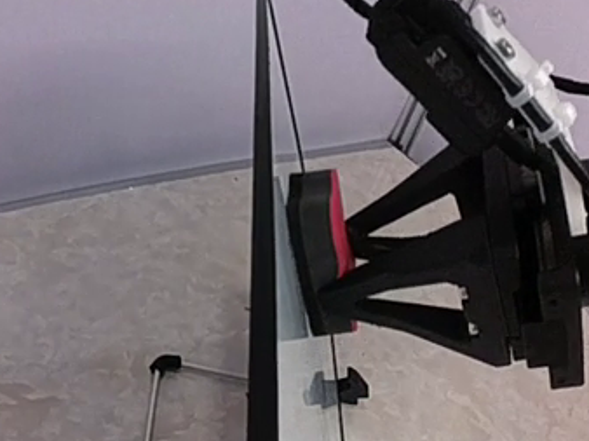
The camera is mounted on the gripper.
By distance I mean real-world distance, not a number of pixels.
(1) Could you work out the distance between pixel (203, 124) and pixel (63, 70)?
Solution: Roughly 20.0 cm in a straight line.
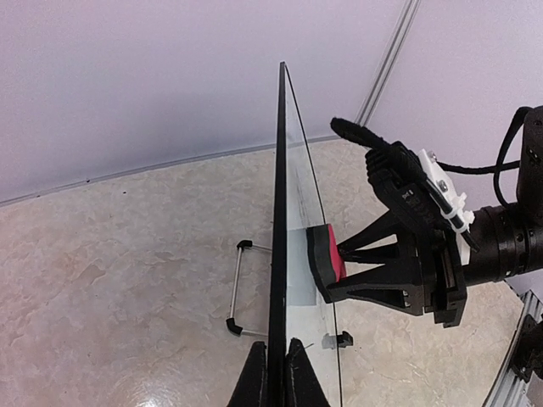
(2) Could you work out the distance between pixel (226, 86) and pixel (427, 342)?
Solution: Roughly 59.9 cm in a straight line.
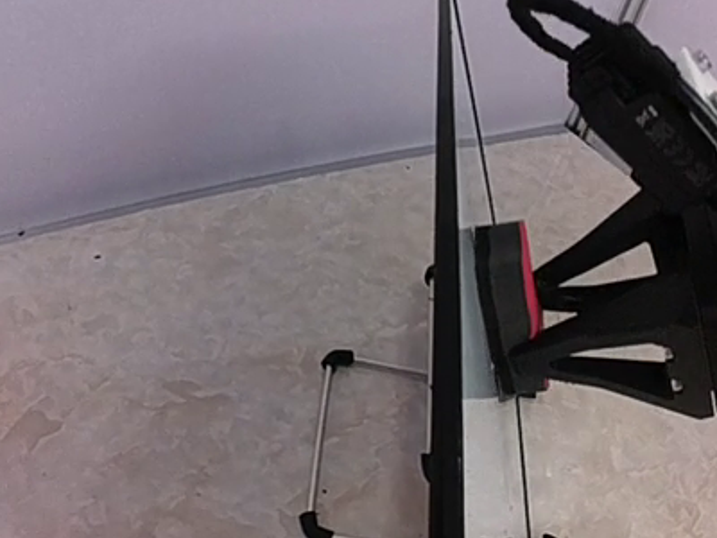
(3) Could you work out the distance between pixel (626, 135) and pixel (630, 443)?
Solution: Roughly 39.2 cm in a straight line.
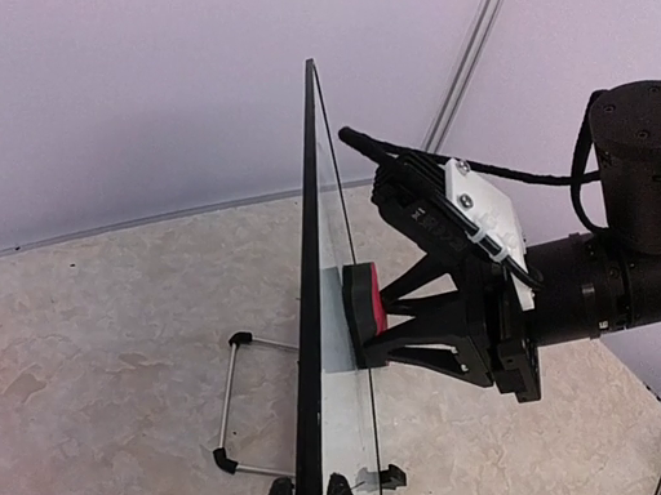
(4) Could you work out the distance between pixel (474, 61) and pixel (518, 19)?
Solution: Roughly 12.6 cm in a straight line.
